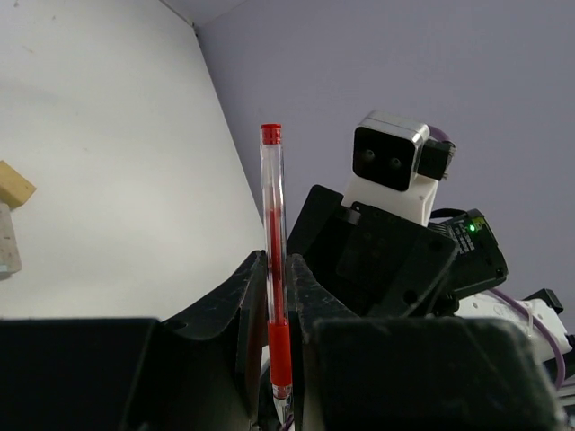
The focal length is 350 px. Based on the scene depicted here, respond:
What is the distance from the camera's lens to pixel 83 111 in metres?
0.392

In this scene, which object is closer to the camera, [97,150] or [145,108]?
[97,150]

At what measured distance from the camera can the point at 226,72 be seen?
0.849m

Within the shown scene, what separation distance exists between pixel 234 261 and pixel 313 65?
1.583ft

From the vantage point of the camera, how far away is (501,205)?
0.705m

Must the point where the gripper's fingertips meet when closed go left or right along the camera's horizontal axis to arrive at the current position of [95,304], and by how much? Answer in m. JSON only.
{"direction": "left", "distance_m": 0.173}

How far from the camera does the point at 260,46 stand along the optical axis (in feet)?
2.695

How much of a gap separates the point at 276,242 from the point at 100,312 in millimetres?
256

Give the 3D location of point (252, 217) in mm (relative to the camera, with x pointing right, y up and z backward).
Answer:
(-80, 6, -742)

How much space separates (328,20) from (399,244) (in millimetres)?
733

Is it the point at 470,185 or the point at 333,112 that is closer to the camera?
the point at 470,185

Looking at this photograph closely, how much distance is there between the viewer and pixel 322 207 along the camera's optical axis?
0.726 ft

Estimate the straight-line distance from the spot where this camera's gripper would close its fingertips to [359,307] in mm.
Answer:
74

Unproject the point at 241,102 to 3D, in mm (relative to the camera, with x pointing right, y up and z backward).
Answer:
(-118, 284, -845)

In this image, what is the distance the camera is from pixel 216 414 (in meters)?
0.066

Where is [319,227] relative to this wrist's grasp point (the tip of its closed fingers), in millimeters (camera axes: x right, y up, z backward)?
(24, 12, -65)

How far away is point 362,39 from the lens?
757 mm

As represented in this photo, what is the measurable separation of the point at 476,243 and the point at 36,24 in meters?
0.481

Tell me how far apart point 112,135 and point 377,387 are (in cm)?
46.8

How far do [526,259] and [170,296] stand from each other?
2.231ft

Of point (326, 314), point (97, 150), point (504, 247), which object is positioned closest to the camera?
point (326, 314)

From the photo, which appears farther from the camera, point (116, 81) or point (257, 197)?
point (257, 197)

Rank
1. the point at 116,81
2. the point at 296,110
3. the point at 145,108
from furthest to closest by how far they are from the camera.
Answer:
the point at 296,110, the point at 145,108, the point at 116,81

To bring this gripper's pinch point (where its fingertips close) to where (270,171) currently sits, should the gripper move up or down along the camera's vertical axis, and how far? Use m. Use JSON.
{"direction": "up", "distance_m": 0.035}

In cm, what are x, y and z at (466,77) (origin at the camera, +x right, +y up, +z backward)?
(35.8, 28.9, -70.5)

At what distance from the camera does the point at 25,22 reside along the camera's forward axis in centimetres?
36.1

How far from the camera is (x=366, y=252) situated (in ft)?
0.682
